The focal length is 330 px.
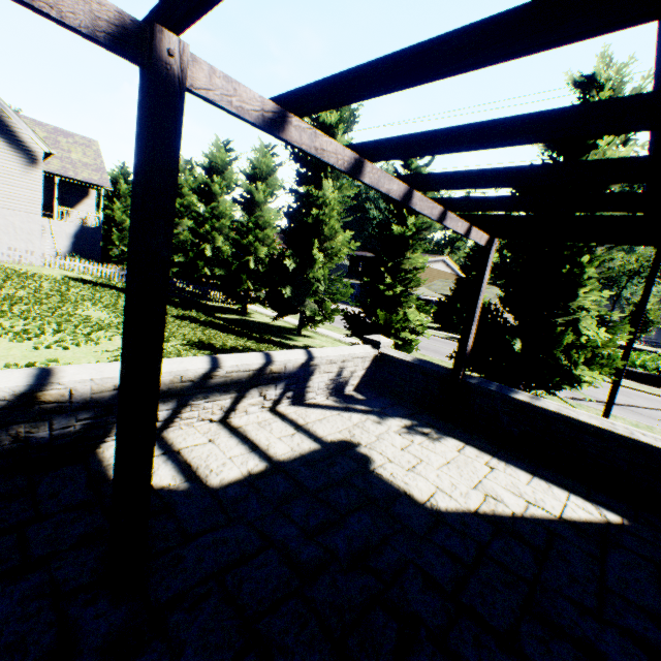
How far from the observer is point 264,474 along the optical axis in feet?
11.0

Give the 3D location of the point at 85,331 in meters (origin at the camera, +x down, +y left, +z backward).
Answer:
(0.01, 6.05, -8.16)

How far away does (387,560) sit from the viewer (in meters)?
2.57

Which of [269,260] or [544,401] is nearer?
[544,401]

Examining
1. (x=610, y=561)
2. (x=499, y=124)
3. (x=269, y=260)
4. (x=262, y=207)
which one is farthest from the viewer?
(x=262, y=207)

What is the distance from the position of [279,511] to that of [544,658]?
2012 millimetres

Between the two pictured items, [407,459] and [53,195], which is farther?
[53,195]

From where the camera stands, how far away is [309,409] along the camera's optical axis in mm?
5098

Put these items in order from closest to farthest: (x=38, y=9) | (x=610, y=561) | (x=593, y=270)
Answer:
(x=38, y=9)
(x=610, y=561)
(x=593, y=270)

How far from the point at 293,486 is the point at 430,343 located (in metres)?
21.3

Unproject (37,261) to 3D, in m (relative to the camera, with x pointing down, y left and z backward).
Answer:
(-3.49, 14.89, -16.81)

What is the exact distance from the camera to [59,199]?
91.0 ft

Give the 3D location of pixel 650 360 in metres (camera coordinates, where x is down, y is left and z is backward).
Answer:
(2.00, -21.01, -21.72)

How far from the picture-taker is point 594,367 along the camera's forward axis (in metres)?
9.41

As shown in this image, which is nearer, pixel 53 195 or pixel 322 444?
pixel 322 444

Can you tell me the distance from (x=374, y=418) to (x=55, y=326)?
26.2ft

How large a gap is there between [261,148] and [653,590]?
22.4 meters

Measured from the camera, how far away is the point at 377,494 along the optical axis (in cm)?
335

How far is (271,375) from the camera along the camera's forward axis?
185 inches

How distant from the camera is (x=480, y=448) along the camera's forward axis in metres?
4.77

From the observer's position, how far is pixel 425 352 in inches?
770

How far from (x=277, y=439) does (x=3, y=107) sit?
73.7ft

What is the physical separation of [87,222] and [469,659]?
3734cm
